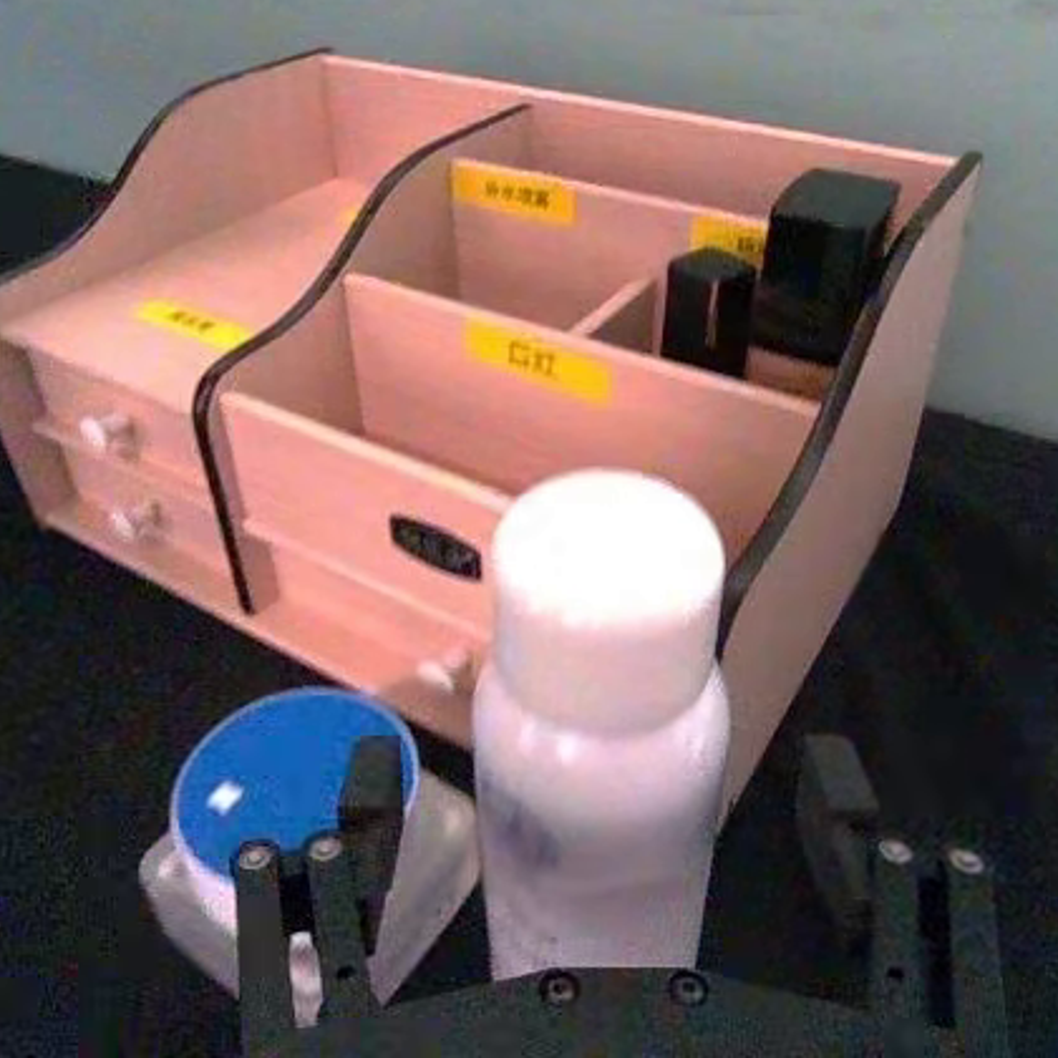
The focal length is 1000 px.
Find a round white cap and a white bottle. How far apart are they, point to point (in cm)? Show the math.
Round white cap: at (608, 555), depth ≈ 14.2 cm
White bottle: at (598, 704), depth ≈ 14.3 cm
Difference across the image ≈ 2.2 cm
Depth difference = 14.3 - 14.2 = 0.1 cm
Distance = sqrt(difference across the image^2 + depth difference^2) = sqrt(2.2^2 + 0.1^2) = 2.2 cm
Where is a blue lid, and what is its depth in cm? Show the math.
Position in the image: (263, 779)
Edge pixels: (172, 819), (399, 723)
Size in pixels = sqrt((399 - 172)^2 + (819 - 723)^2) = 246 px
Physical size ≈ 5.3 cm
Distance from the camera = focal length * physical size / size in pixels = 1000 * 5.3 / 246 = 21.5 cm
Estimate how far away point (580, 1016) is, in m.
0.101
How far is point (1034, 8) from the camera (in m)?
0.358
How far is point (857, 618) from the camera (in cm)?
33.5
